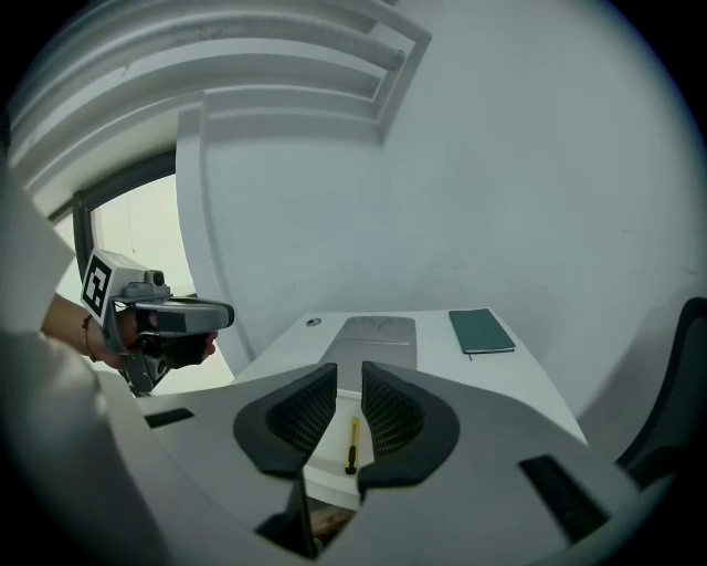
<question>depth of pixel (234, 326)
(Unit: centimeters) Number only.</question>
<answer>60.9</answer>
<question>what is distance between pixel (382, 307) and pixel (209, 321)
(Unit: centimeters) Number only.</question>
<answer>95.9</answer>
<question>Measure pixel (319, 407) to pixel (234, 326), straight line. (Unit: centimeters) Number only.</question>
<answer>73.0</answer>
